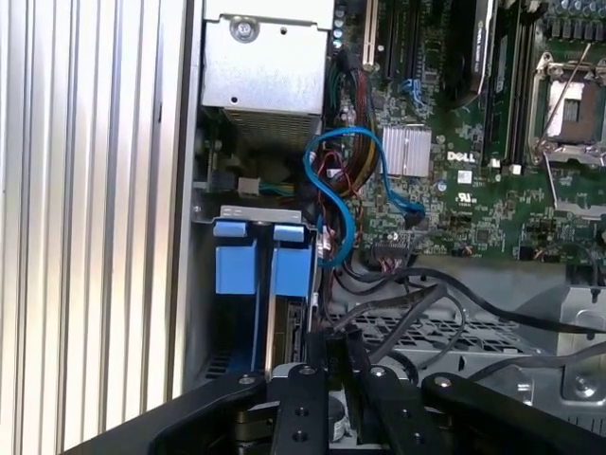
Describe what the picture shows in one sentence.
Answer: A black robotic gripper reaches into an opened Dell computer, showing its green motherboard, cables, blue drive-bay parts and metal case, with a ridged metallic surface on the left.
What depth would a depth sensor at the camera report for point (506, 76) in inches?
Answer: 12.7 inches
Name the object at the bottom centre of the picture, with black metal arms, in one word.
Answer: Gripper
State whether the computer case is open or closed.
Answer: The computer case is open, with its insides exposed.
How much distance separates the camera from point (408, 354) in inches?
Answer: 10.7 inches
Range to the point at (292, 261) in inches?
Answer: 8.1 inches
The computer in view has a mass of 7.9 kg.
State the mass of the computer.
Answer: 7.9 kg
How far away does point (225, 270) sit from the point where this was shot in inches?
Answer: 8.1 inches
